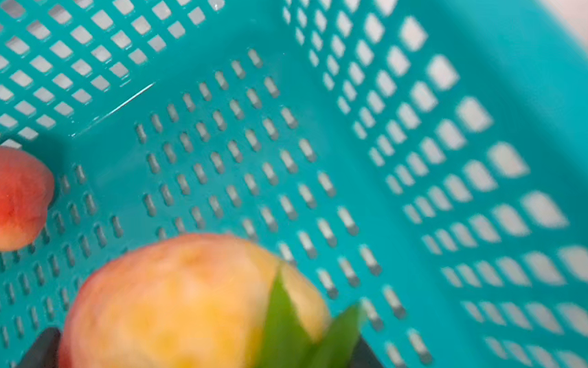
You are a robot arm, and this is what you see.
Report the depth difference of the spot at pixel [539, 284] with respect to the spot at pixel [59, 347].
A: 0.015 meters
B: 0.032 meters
B: 0.032 meters
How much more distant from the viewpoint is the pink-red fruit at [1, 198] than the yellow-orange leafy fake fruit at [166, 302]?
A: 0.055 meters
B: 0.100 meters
B: 0.100 meters
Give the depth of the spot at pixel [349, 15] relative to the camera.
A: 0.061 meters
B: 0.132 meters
B: 0.132 meters
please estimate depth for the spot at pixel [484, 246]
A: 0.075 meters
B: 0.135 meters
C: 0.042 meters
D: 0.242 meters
B: 0.135 meters
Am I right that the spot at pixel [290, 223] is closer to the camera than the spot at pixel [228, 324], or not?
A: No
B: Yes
A: No
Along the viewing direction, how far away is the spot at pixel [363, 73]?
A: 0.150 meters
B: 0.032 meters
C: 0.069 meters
A: 0.150 meters
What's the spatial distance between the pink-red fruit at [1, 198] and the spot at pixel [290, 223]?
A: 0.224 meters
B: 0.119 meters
B: 0.119 meters
